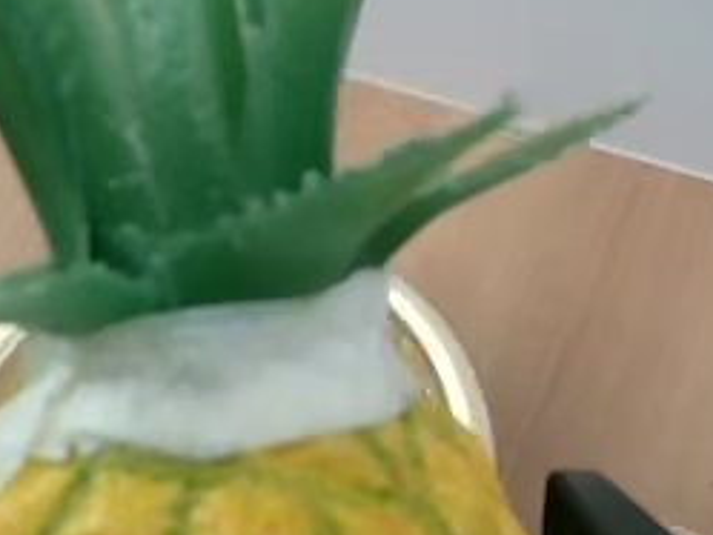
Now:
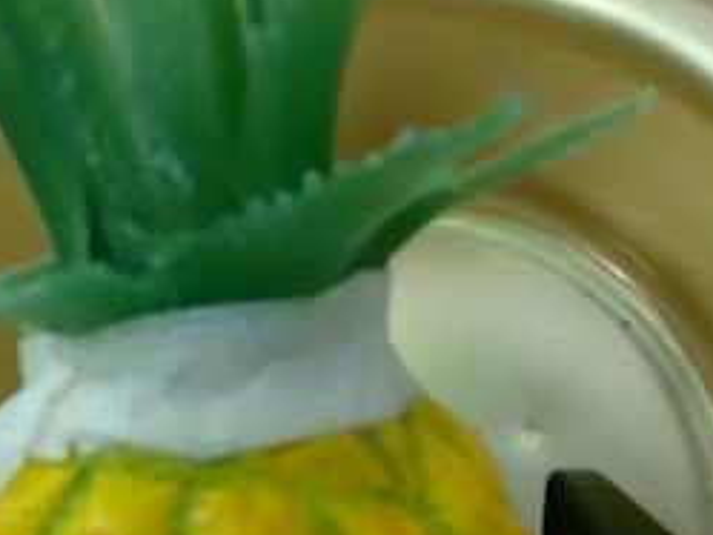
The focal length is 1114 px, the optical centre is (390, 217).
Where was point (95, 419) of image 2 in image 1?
moved
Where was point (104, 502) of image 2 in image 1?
moved
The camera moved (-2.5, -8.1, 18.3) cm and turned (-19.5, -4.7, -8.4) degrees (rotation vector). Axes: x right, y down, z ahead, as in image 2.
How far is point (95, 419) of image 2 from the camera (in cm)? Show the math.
Match in image 1: it moved, so can't triangulate
Depth ~ 9.1 cm
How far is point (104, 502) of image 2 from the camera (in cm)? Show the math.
Match in image 1: it moved, so can't triangulate
Depth ~ 8.6 cm
